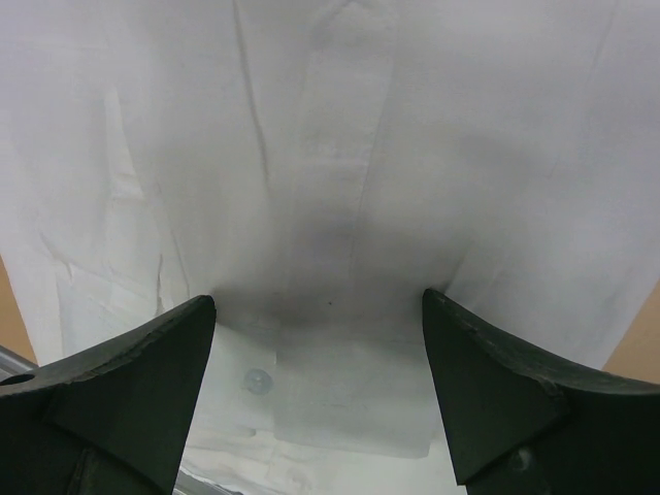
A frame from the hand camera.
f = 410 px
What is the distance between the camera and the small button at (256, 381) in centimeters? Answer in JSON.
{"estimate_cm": 18}
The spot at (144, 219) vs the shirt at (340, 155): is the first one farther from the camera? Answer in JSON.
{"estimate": true}
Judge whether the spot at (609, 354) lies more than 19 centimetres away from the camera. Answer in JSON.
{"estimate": false}
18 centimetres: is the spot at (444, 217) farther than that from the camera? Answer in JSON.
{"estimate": false}
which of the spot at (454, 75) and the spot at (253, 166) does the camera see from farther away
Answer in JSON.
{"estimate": "spot at (253, 166)"}
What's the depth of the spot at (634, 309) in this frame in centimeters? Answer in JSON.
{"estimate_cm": 12}
